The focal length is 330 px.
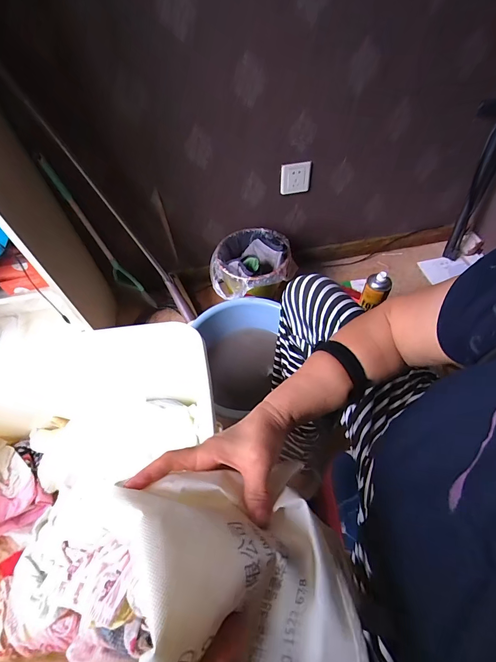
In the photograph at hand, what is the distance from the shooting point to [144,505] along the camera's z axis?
244 millimetres

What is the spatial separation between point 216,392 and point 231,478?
0.55 m

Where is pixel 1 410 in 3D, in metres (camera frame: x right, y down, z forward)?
(-0.570, 0.185, 0.758)

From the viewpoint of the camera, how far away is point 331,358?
373mm

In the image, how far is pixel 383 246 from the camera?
48.73 inches

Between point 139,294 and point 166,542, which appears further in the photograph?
point 139,294

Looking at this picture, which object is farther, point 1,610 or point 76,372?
point 76,372

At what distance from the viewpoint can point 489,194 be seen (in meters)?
1.11

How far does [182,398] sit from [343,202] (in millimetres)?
804

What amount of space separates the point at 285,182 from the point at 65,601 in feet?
3.40

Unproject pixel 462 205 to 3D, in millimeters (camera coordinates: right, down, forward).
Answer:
(759, -445, 1160)

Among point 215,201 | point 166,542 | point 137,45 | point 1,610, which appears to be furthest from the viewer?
point 215,201

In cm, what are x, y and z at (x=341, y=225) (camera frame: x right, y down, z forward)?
(32.5, -36.8, 114.1)

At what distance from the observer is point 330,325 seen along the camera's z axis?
577 mm

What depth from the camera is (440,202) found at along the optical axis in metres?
1.15

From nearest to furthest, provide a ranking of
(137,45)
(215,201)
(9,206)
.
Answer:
1. (137,45)
2. (9,206)
3. (215,201)

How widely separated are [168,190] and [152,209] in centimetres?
7.9

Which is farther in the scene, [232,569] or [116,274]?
[116,274]

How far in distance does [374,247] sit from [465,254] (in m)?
0.33

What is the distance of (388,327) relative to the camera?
1.233ft

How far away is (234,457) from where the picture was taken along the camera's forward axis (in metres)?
0.30

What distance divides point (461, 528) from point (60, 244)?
106.0 cm

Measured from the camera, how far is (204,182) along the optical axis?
0.96 metres
